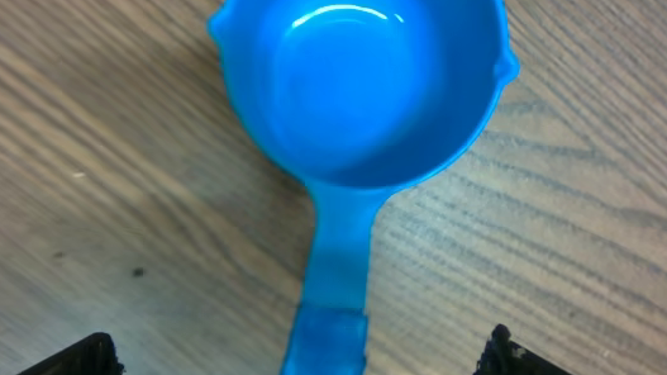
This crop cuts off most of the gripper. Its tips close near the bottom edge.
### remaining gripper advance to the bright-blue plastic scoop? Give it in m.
0.108

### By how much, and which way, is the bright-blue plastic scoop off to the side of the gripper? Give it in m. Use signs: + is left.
-0.027

